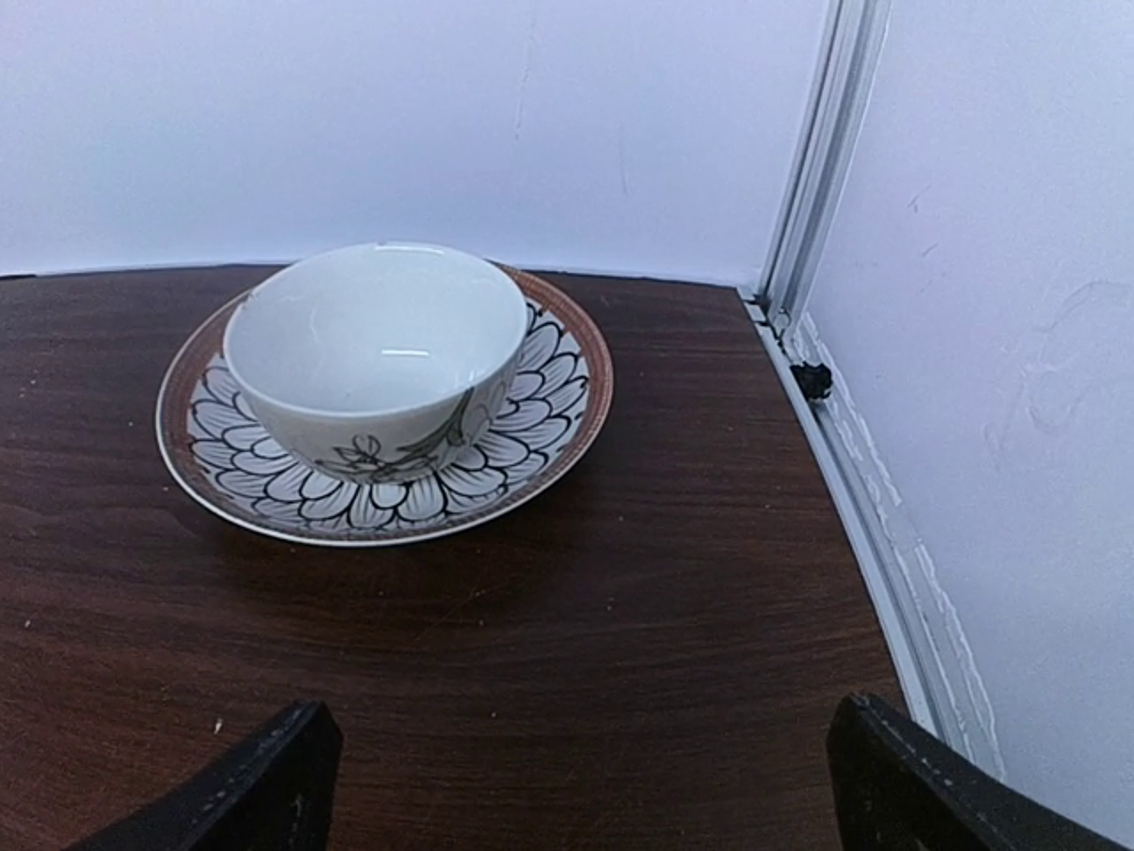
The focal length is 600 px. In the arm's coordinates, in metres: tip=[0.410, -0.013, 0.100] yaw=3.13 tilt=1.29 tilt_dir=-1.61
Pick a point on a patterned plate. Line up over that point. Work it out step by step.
Patterned plate: at (222, 456)
Where the gripper would land: (557, 839)
Offset right in the image ≈ -0.146 m
Offset up in the image ≈ 0.127 m
Image right, in the arm's axes = (cos(yaw), sin(yaw)) = (cos(3.13), sin(3.13)) = (-1.000, 0.012)
Image up, in the arm's axes = (-sin(yaw), cos(yaw)) = (-0.012, -1.000)
Move = offset right * image right + offset up * image up = -0.146 * (-1.000, 0.012) + 0.127 * (-0.012, -1.000) = (0.144, -0.129) m
New position = tip + move = (0.410, -0.013) + (0.144, -0.129) = (0.554, -0.142) m
Distance to move = sqrt(0.144^2 + (-0.129)^2) = 0.193 m
Already lined up (within 0.02 m)? 0.193 >= 0.02, so no
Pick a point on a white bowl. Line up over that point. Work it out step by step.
White bowl: at (372, 355)
Where the gripper would land: (557, 839)
Offset right in the image ≈ -0.088 m
Offset up in the image ≈ 0.179 m
Image right, in the arm's axes = (cos(yaw), sin(yaw)) = (cos(3.13), sin(3.13)) = (-1.000, 0.012)
Image up, in the arm's axes = (-sin(yaw), cos(yaw)) = (-0.012, -1.000)
Move = offset right * image right + offset up * image up = -0.088 * (-1.000, 0.012) + 0.179 * (-0.012, -1.000) = (0.086, -0.180) m
New position = tip + move = (0.410, -0.013) + (0.086, -0.180) = (0.496, -0.193) m
Distance to move = sqrt(0.086^2 + (-0.180)^2) = 0.199 m
Already lined up (within 0.02 m)? 0.199 >= 0.02, so no
